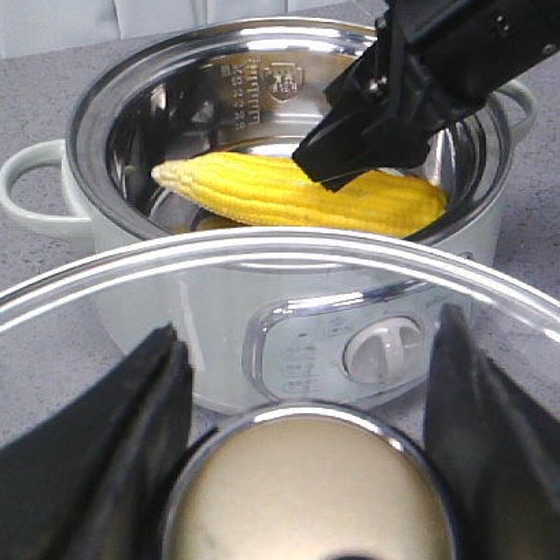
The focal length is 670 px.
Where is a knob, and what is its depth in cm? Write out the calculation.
Position in the image: (382, 352)
Opposite edges: (345, 350), (420, 350)
Size in pixels = 420 - 345 = 75 px
True size ≈ 3.6 cm
Distance = focal length * true size / size in pixels = 670 * 3.6 / 75 = 32.2 cm
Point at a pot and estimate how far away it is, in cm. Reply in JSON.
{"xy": [235, 84], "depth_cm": 45.0}
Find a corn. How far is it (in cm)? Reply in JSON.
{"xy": [254, 190], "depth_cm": 36.6}
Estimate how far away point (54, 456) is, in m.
0.08
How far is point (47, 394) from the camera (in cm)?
38.7
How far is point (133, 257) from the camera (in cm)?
17.9
